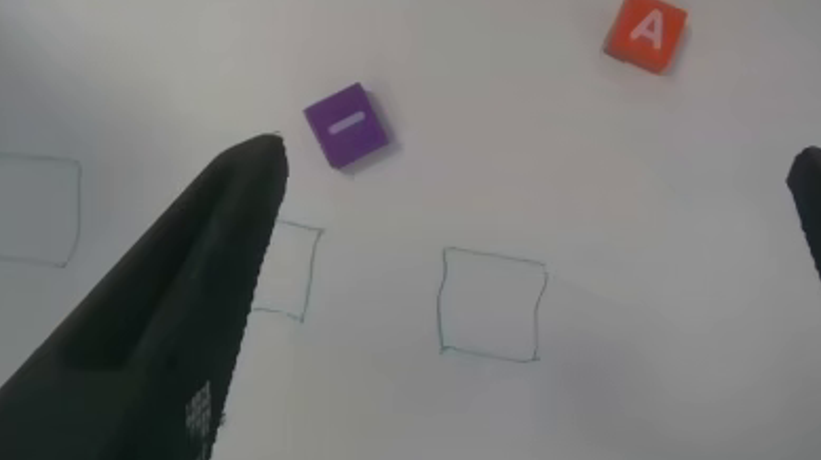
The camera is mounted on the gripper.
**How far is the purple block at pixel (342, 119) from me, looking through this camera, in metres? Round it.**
Roughly 0.32 metres

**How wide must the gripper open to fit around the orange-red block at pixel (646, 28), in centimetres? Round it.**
Roughly 3 centimetres

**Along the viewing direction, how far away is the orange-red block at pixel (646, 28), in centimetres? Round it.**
Roughly 33 centimetres

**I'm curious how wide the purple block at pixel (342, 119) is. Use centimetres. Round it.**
Roughly 3 centimetres

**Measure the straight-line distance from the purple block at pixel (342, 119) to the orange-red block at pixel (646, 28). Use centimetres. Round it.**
Roughly 15 centimetres

